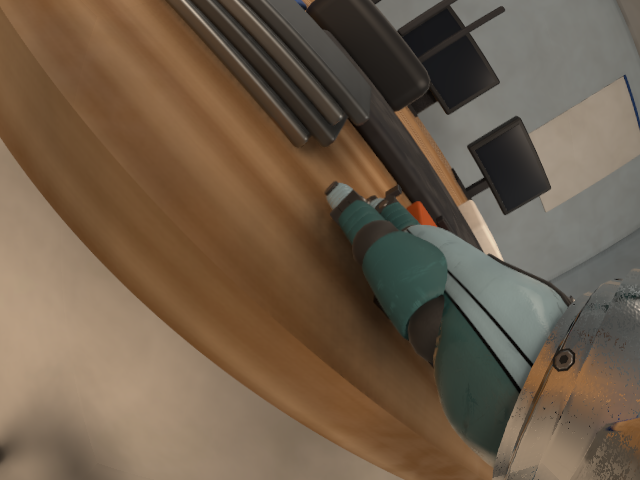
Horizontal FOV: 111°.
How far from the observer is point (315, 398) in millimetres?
124

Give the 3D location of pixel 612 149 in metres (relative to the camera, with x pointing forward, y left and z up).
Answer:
(1.882, -2.400, 0.742)

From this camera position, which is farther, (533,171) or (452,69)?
(533,171)

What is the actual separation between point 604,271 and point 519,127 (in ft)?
6.923

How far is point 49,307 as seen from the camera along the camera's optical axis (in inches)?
22.69

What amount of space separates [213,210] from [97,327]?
2.584 feet

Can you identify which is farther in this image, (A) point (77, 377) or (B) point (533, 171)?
(B) point (533, 171)

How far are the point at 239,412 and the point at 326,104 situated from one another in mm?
938

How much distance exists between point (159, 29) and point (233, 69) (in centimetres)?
4.5

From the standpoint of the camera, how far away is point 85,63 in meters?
0.079

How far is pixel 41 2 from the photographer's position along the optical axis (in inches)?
2.65

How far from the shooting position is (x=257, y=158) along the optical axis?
13.7 cm

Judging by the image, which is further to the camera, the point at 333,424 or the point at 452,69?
the point at 452,69

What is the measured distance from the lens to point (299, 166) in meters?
0.165

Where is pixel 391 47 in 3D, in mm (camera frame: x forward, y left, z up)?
(408, -102, 274)

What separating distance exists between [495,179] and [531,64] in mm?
1171

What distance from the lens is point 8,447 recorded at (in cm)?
34.8

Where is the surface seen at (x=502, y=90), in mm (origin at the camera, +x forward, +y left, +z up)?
(1928, -1294, 1060)

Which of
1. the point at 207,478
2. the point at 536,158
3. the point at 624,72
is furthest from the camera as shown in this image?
the point at 624,72

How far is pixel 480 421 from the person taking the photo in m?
0.053

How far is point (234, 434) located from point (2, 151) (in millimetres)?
1037

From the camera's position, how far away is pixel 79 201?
0.089 metres

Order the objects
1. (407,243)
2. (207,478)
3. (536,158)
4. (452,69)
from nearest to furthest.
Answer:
(407,243) → (207,478) → (452,69) → (536,158)
